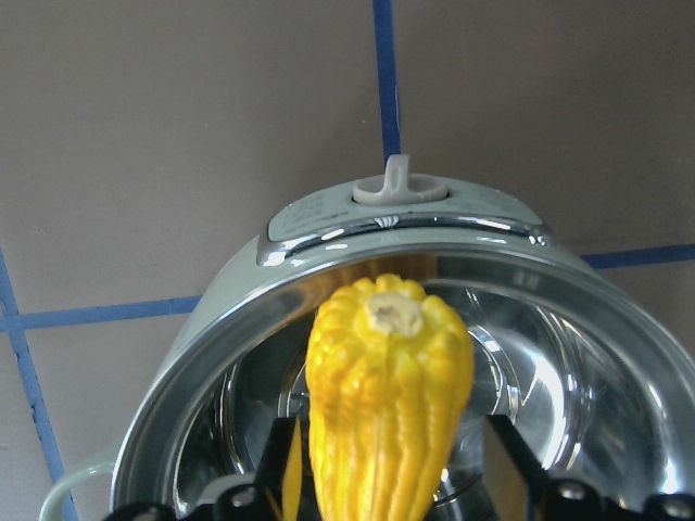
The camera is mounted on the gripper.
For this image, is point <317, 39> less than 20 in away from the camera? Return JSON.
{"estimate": true}
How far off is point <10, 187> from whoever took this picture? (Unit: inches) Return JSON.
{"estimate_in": 11}
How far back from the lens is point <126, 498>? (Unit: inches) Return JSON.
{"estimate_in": 7}
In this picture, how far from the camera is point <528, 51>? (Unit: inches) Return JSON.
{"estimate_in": 11}
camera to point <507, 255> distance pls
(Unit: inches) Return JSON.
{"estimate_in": 6}
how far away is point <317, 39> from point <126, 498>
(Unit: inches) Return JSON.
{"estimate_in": 9}
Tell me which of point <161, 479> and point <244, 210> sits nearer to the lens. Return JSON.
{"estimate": "point <161, 479>"}
